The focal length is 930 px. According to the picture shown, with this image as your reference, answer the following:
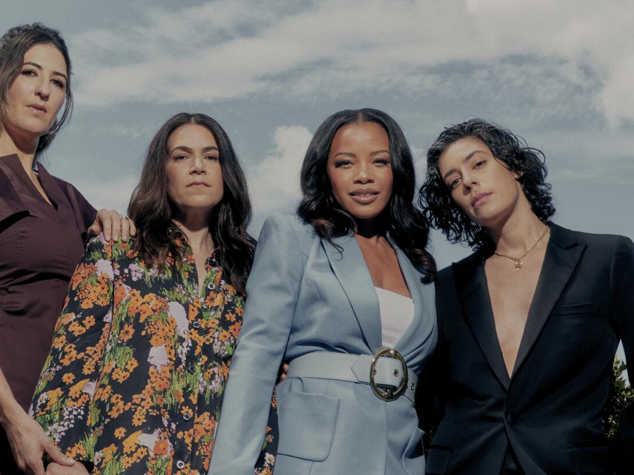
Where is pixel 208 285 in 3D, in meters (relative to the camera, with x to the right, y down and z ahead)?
(-0.41, 0.19, 3.53)

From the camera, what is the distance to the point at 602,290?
11.9 feet

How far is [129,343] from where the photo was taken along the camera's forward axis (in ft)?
10.6

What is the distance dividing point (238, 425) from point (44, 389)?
2.31 feet

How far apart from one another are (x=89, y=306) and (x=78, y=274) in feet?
0.58

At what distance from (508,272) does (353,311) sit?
830 millimetres

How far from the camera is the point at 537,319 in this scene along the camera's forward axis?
355 cm

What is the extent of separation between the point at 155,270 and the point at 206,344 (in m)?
0.34

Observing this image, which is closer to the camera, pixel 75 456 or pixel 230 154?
pixel 75 456

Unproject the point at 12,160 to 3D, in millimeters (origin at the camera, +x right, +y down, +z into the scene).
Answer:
(-1244, -316, 3732)

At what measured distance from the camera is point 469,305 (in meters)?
3.74

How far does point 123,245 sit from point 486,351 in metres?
1.43

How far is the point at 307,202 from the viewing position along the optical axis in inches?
147

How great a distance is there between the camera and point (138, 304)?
330cm

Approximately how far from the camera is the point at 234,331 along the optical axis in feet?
11.4

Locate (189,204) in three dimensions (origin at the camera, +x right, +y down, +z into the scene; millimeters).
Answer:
(-492, -127, 3573)

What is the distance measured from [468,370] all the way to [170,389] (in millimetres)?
1155

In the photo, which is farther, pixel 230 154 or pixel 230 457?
pixel 230 154

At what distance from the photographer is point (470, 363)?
11.8 ft

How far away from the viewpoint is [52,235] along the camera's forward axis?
3532 mm
